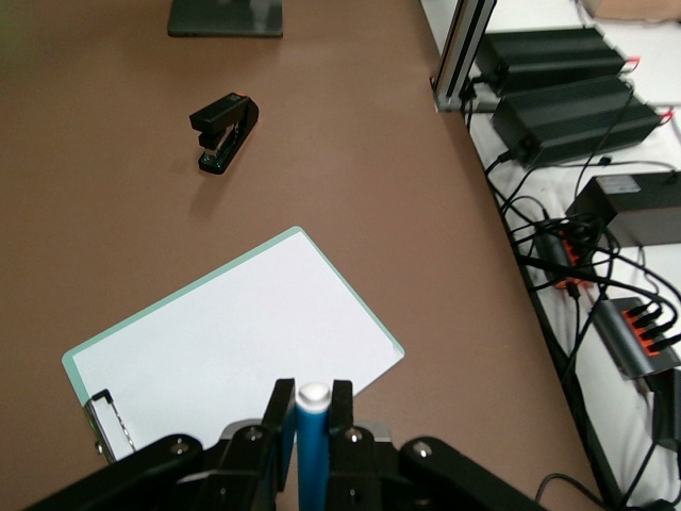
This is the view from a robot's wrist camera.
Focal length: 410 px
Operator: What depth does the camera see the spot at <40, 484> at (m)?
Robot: Close to 0.378 m.
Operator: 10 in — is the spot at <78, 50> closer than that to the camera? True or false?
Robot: false
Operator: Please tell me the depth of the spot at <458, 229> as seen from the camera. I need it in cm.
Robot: It's about 57.6 cm away.
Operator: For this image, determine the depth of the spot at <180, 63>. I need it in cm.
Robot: Somewhere near 72.0 cm.
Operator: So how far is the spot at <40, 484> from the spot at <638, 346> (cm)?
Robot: I get 64.4 cm.
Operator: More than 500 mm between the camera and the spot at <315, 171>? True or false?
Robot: true
